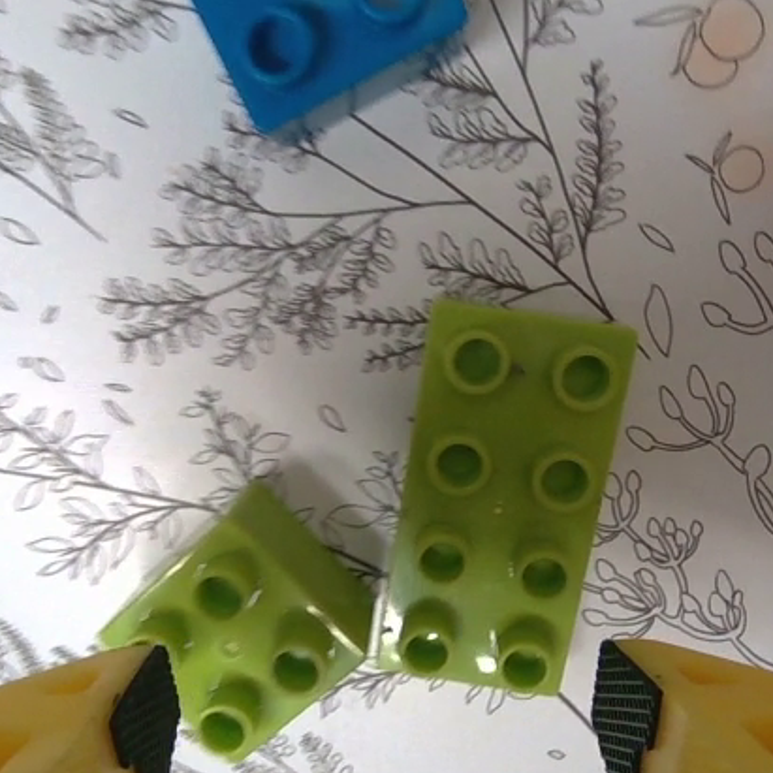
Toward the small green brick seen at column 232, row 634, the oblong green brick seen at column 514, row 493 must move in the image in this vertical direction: down.
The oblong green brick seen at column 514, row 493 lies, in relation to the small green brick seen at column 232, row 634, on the right side of it in the image.
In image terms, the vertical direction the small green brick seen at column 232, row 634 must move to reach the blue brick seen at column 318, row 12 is up.
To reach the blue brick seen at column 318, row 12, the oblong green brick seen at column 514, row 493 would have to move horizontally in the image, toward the left.
